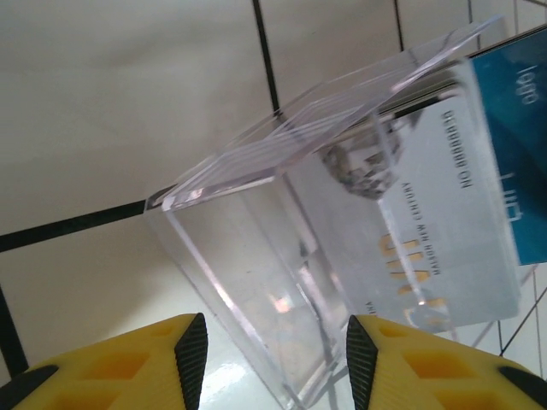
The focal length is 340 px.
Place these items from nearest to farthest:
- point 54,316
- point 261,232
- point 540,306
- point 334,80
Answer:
point 54,316 → point 261,232 → point 334,80 → point 540,306

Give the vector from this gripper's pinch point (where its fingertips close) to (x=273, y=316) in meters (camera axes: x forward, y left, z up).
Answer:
(0.043, 0.001, -0.010)

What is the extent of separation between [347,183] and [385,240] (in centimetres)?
2.6

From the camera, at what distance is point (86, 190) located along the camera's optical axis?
3.74 inches

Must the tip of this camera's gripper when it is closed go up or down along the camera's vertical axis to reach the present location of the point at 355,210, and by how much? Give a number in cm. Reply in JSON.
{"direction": "up", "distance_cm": 3.3}

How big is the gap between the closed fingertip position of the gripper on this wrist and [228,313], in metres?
0.04

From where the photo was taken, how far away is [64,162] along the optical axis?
0.09 meters

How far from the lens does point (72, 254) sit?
93mm

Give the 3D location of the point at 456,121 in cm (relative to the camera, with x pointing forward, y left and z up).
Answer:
(9.8, -5.4, 2.5)

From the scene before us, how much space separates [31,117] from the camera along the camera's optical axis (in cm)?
8.7

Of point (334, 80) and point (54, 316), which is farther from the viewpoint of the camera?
point (334, 80)

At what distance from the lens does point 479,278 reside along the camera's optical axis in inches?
4.70

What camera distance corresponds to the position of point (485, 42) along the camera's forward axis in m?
0.27

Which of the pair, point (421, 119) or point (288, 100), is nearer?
point (421, 119)

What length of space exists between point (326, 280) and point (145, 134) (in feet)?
0.33

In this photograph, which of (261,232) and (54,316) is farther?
(261,232)

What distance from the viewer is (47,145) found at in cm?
8.9

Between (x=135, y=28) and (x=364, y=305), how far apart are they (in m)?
0.13

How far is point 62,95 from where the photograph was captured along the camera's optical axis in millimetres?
91

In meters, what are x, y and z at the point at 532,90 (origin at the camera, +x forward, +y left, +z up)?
(0.109, -0.085, 0.038)

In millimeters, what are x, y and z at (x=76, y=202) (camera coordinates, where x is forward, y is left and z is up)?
(94, 55, 1)

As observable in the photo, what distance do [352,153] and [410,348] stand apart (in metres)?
0.06

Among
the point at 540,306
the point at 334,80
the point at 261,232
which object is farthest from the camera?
the point at 540,306

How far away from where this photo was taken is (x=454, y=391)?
0.06 m

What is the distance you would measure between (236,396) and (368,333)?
7.5 centimetres

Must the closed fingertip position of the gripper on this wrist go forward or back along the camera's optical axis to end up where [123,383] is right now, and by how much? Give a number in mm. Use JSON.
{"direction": "back", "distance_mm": 36}

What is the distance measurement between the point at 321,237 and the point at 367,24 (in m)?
0.12
